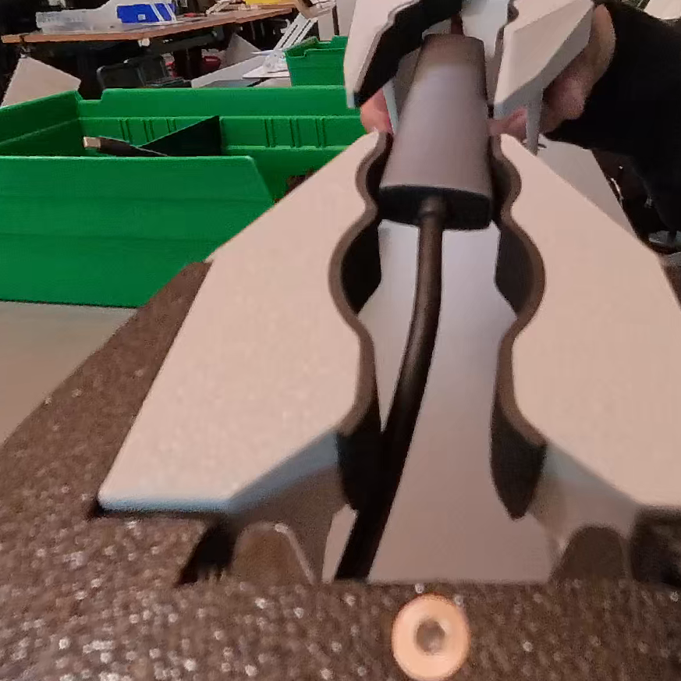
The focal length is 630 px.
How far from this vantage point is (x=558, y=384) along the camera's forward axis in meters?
0.08

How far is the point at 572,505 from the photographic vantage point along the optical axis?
7.0 cm

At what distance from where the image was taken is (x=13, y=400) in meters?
0.35

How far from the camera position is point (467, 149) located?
0.386 ft

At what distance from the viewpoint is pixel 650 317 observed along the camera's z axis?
3.21 inches

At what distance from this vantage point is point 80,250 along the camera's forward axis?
402mm

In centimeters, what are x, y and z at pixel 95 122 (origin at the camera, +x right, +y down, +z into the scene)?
(-21.6, -20.5, 57.9)

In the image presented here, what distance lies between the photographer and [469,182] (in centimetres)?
10.9

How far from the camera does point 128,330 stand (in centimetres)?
9.1

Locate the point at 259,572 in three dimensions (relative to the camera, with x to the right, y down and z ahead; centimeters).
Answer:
(-0.6, 2.0, 6.5)

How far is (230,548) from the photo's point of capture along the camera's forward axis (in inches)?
2.85
